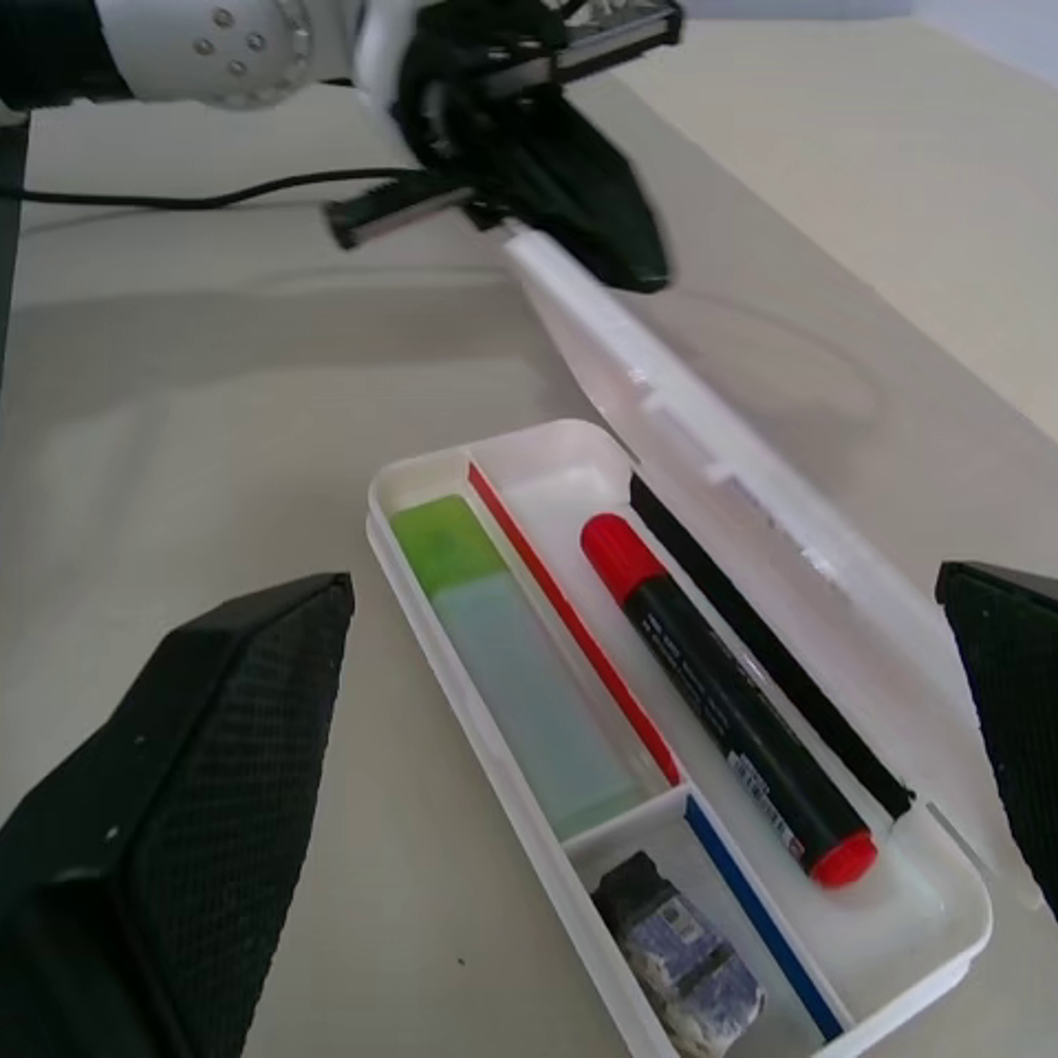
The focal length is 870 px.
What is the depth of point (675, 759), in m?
0.21
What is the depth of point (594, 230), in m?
0.22
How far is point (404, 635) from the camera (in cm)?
25.3
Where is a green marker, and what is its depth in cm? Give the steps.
Pixel: (580, 781)
Edge pixels: (474, 684), (550, 640)
Span in the image = √((550 - 474)² + (684 - 640)²) = 88 px
Actual span ≈ 2.4 cm
Distance = focal length · actual span / span in the image = 870 · 2.4 / 88 = 23.7 cm
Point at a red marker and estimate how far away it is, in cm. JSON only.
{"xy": [821, 827], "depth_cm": 19.8}
